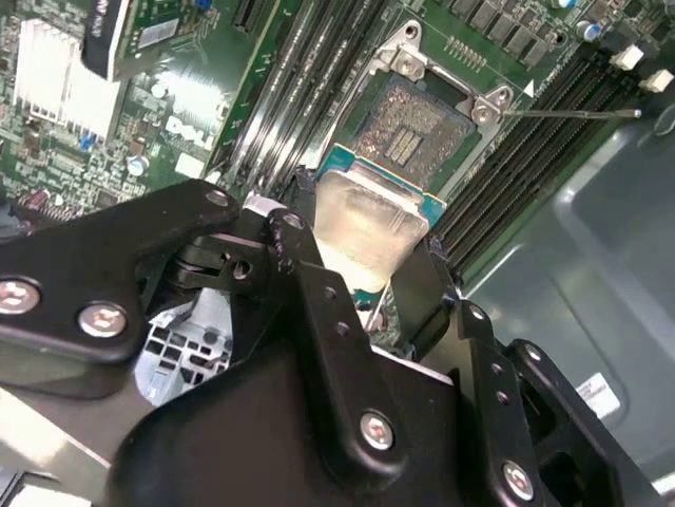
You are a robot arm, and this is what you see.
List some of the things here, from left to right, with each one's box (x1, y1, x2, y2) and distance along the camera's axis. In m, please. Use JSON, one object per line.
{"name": "green motherboard", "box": [0, 0, 294, 220], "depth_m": 0.215}
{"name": "silver heat sink", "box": [14, 19, 120, 139], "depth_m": 0.198}
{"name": "green motherboard", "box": [338, 0, 663, 201], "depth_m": 0.190}
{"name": "metal CPU socket", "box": [348, 75, 475, 189], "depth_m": 0.213}
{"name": "black RAM slot", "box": [432, 45, 637, 273], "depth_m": 0.221}

